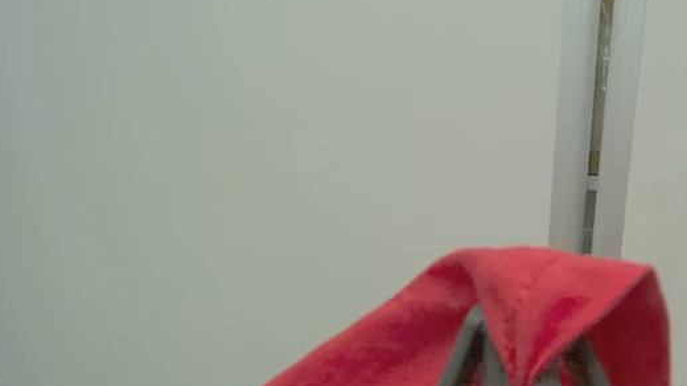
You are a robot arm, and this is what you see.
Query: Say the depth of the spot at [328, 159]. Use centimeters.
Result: 83.9 cm
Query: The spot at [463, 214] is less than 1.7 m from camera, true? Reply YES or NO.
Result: YES
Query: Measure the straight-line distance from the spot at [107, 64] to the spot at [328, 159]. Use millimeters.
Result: 373 mm
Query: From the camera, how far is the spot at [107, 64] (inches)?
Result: 40.0 in
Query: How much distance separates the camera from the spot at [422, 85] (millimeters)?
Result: 769 mm
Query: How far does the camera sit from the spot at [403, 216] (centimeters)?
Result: 78.7 cm
